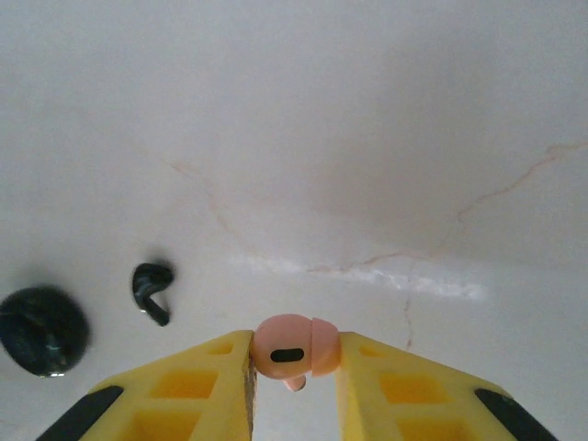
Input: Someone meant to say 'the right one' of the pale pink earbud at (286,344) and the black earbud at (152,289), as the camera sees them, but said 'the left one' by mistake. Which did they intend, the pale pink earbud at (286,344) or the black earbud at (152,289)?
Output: The pale pink earbud
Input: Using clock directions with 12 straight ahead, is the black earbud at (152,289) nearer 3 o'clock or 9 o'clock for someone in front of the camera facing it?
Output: 3 o'clock
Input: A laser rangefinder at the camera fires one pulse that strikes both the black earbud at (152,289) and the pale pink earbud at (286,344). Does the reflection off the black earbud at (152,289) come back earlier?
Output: No
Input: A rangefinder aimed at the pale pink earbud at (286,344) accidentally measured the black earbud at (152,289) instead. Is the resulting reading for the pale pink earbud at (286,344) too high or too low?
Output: Too high
